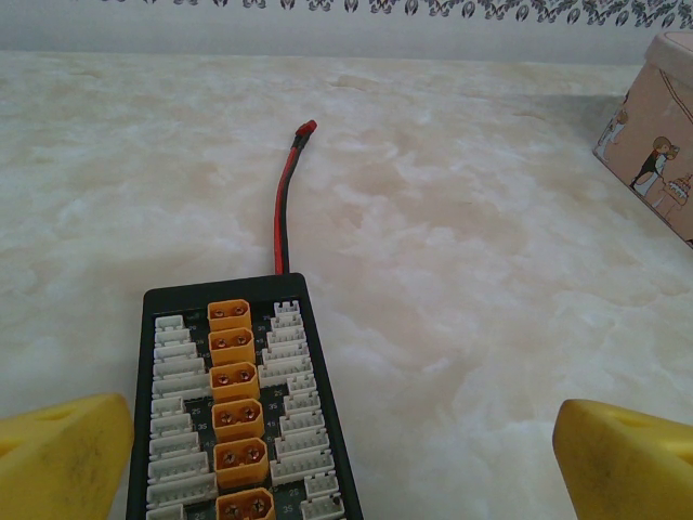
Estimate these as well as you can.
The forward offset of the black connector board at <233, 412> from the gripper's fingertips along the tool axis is 35 millimeters.
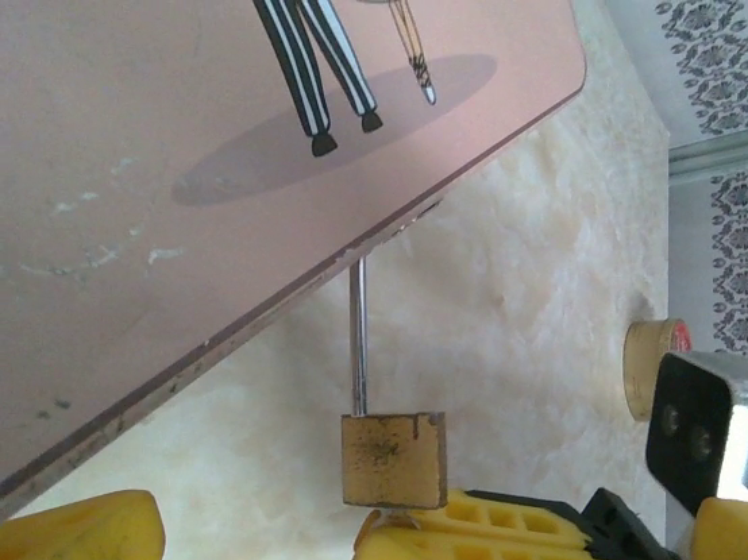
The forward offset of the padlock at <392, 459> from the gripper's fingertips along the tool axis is 42 millimeters.
